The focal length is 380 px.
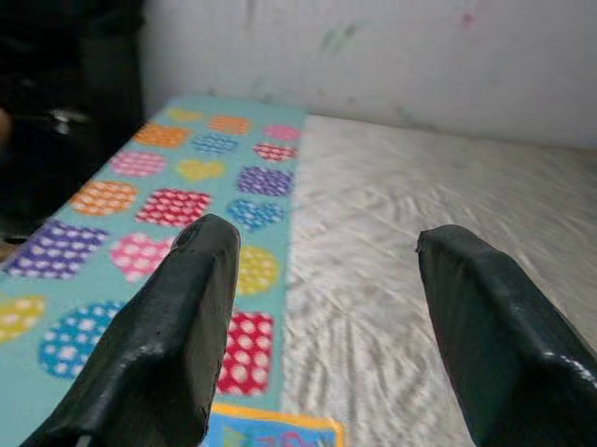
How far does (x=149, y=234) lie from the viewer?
71.4 cm

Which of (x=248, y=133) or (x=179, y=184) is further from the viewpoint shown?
(x=248, y=133)

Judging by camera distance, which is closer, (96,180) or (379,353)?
(379,353)

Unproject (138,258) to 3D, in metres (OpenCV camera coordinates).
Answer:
(-0.279, 0.069, 0.655)

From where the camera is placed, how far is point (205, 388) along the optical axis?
7.1cm

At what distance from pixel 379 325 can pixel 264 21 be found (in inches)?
43.12

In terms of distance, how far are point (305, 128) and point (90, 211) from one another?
73.8 centimetres

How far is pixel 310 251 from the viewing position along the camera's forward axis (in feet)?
2.414

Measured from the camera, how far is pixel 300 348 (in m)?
0.549

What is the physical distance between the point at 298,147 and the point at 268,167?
0.565 feet

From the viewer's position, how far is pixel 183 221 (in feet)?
2.494

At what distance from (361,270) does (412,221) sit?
0.779ft

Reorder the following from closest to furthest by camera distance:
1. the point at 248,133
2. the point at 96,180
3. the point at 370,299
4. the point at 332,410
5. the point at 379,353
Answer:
the point at 332,410 → the point at 379,353 → the point at 370,299 → the point at 96,180 → the point at 248,133

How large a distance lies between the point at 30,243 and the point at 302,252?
474 mm

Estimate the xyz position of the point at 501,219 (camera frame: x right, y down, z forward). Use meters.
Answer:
(0.494, 0.002, 0.937)

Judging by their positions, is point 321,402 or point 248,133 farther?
point 248,133

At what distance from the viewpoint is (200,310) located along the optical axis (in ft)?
0.207

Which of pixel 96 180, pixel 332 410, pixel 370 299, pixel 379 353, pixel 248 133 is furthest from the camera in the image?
pixel 248 133

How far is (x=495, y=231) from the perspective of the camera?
0.881 metres

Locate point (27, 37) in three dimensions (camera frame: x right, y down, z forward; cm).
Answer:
(-68.7, -45.4, 96.1)

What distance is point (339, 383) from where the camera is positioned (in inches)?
20.11

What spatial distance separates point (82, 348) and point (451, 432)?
0.483m

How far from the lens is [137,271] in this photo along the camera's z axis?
24.80 inches
